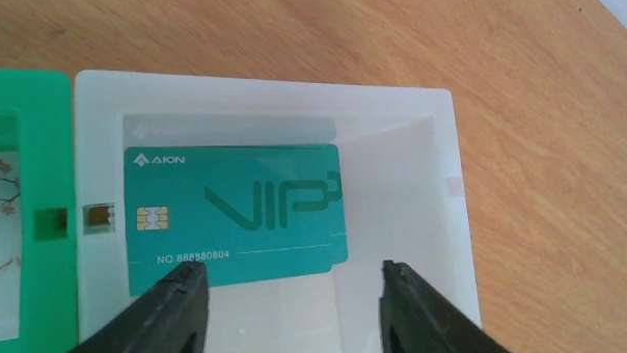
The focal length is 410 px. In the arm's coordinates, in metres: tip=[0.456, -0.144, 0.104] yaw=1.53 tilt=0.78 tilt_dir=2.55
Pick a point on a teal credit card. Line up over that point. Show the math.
Teal credit card: at (251, 212)
Spot straight below the gripper: (210, 259)
Error right in the image ≈ 0.016 m
Error up in the image ≈ 0.019 m
Image right, in the arm's axes = (cos(yaw), sin(yaw)) = (cos(1.53), sin(1.53)) = (0.041, 0.999)
Image up, in the arm's axes = (-sin(yaw), cos(yaw)) = (-0.999, 0.041)
Move = error right * image right + error up * image up = 0.016 * (0.041, 0.999) + 0.019 * (-0.999, 0.041) = (-0.018, 0.017) m
New position = tip + move = (0.456, -0.144) + (-0.018, 0.017) = (0.438, -0.127) m
Distance to move = sqrt((-0.018)^2 + 0.017^2) = 0.025 m
Lined up already (within 0.02 m)? 0.025 >= 0.02, so no
